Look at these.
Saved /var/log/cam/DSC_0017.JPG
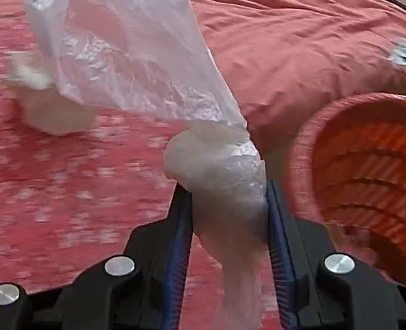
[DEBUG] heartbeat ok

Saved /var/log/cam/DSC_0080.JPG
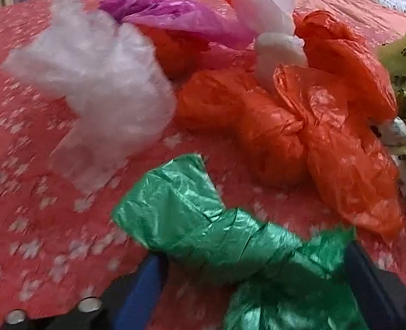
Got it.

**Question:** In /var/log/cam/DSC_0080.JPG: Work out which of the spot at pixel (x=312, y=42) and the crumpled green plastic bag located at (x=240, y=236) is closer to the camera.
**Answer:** crumpled green plastic bag located at (x=240, y=236)

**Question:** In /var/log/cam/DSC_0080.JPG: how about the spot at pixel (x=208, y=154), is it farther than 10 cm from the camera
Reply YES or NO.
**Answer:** YES

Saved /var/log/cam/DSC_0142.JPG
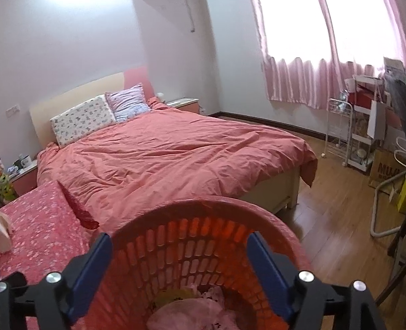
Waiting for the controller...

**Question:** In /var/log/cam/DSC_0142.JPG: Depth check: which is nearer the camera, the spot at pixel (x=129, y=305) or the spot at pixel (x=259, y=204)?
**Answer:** spot at pixel (x=129, y=305)

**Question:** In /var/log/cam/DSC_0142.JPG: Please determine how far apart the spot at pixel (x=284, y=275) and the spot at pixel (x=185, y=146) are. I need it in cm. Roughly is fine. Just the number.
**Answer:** 110

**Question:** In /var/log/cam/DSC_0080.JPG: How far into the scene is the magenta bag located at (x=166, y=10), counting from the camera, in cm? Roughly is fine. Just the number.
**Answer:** 20

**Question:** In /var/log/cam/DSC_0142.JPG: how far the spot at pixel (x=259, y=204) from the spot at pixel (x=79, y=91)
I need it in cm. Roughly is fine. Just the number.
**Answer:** 212

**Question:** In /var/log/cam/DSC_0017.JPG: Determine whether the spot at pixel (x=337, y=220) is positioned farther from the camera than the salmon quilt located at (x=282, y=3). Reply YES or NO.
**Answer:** NO

